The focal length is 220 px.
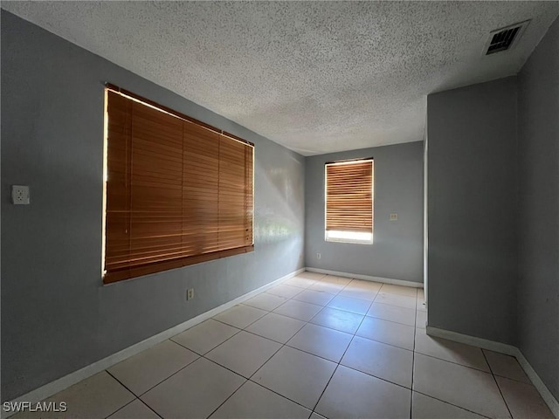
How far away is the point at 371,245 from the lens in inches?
165

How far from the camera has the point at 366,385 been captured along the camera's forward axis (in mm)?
1618

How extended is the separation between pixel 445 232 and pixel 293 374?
1.97 meters

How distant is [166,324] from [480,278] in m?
3.08

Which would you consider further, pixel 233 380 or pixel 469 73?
pixel 469 73

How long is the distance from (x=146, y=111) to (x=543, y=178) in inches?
128

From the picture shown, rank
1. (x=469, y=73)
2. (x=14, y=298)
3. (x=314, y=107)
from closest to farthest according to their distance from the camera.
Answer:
(x=14, y=298) < (x=469, y=73) < (x=314, y=107)

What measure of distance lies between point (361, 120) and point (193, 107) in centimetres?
213

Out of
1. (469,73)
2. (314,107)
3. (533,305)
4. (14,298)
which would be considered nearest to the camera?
(14,298)

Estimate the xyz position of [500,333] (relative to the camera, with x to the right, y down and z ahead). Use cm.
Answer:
(202, 114, 204)

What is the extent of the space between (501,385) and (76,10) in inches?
151

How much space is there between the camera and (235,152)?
10.1 ft

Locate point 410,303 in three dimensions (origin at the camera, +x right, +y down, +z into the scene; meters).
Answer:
(1.82, 1.31, 3.11)

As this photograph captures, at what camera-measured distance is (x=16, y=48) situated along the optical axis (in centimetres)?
141

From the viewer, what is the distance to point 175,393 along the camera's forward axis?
1548mm

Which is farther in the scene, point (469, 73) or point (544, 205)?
point (469, 73)

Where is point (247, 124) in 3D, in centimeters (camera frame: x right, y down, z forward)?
(-45, -120, 315)

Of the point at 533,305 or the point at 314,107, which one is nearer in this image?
the point at 533,305

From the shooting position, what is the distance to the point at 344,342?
2.18m

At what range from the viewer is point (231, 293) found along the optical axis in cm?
299

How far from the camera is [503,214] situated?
204cm

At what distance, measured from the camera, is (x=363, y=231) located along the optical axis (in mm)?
4289

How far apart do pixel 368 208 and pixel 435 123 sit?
82.8 inches
